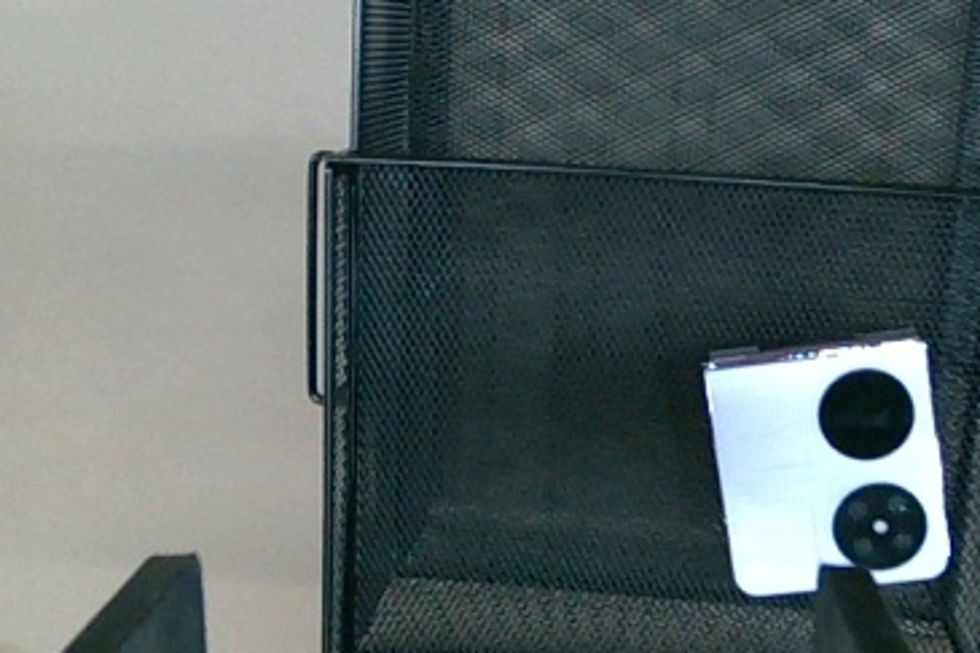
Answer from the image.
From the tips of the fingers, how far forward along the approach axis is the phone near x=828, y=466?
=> 0.183 m
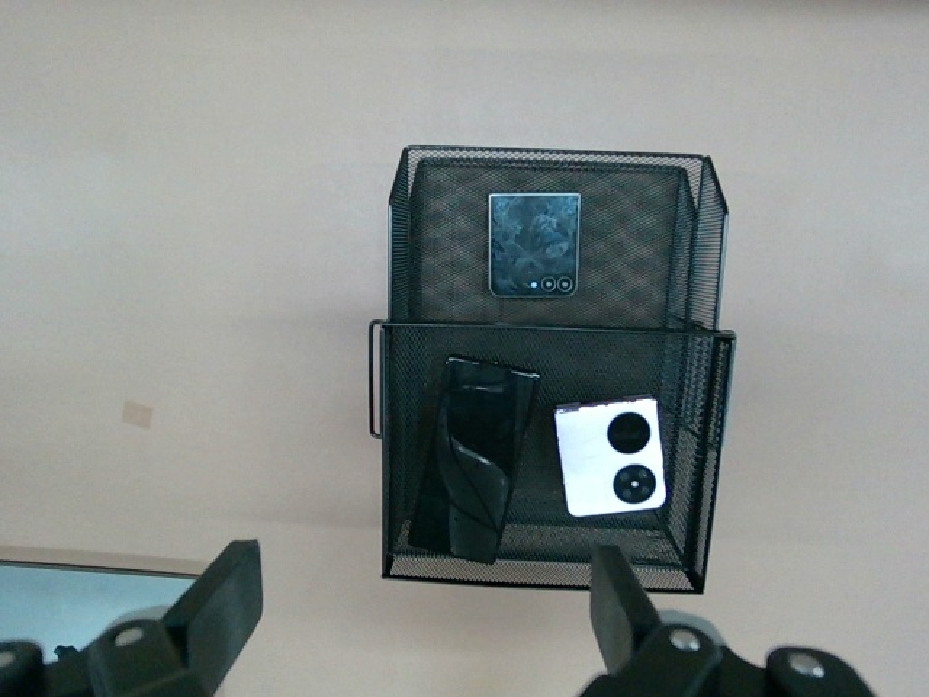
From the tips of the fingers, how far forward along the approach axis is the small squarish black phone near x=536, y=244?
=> 0.337 m
